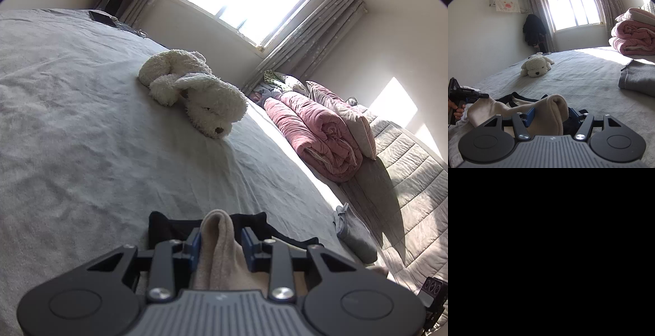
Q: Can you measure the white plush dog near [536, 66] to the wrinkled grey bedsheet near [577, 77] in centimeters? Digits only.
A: 24.3
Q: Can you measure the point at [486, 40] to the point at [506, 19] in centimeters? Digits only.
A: 76.6
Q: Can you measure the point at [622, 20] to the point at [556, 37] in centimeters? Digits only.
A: 198.2
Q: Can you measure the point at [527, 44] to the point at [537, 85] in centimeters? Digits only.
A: 240.8
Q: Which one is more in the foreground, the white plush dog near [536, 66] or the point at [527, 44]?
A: white plush dog near [536, 66]
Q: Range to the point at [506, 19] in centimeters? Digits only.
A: 173.0
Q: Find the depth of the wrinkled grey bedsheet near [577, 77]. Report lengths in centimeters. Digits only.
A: 40.1
